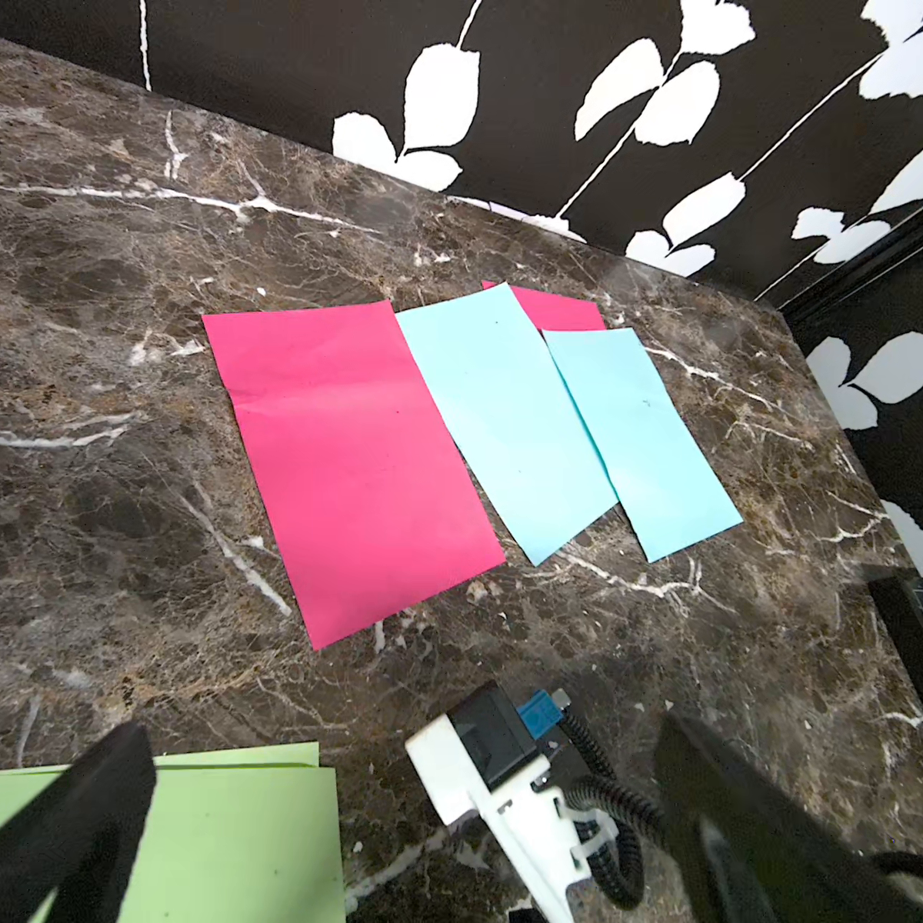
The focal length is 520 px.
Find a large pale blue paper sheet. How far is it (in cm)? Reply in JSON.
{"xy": [481, 354], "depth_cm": 43.8}
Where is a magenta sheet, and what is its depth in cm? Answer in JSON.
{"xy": [383, 533], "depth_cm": 32.5}
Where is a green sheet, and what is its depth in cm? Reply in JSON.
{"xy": [239, 844], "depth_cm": 22.7}
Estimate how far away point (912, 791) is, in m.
0.430
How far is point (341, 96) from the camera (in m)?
0.469
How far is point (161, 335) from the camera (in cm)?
32.0
